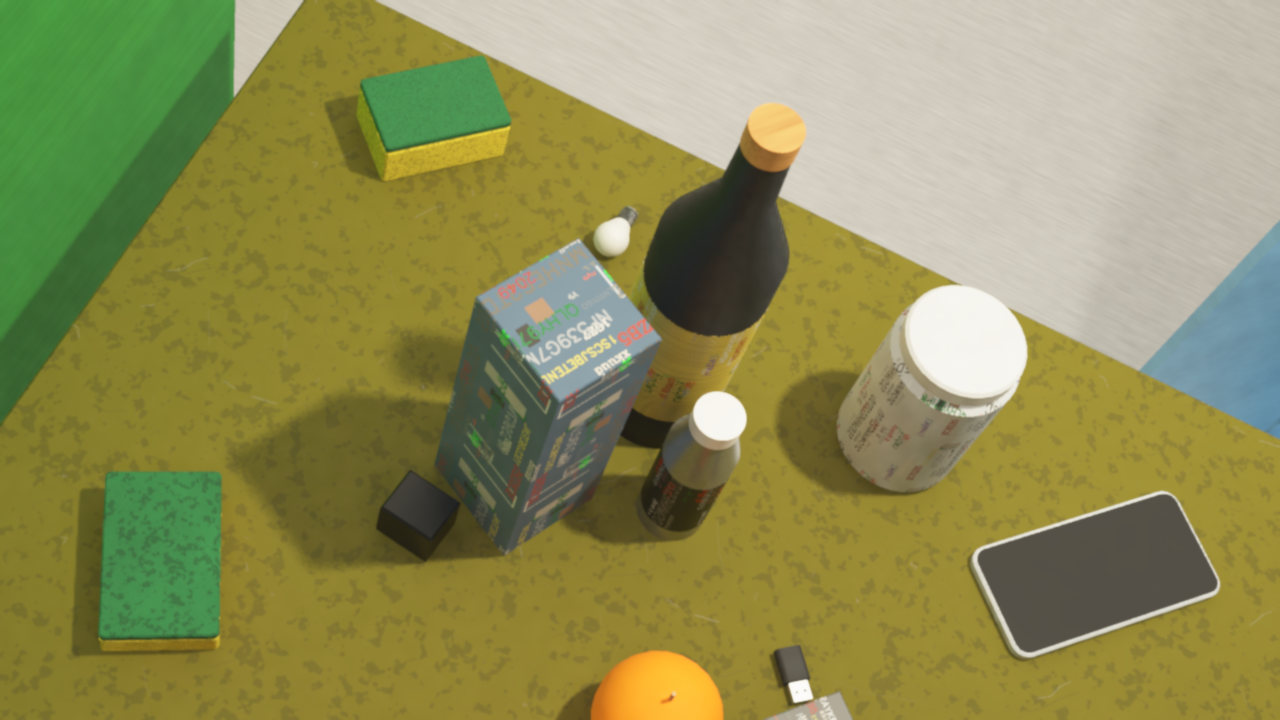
Guess how far the phone near (1093,574) is from the lens.
1.197 m

How far is the sponge near (433,117) from the phone near (1093,574)?
0.515 m

What's the depth of the block near (417,515) in this frame?
1.096 m

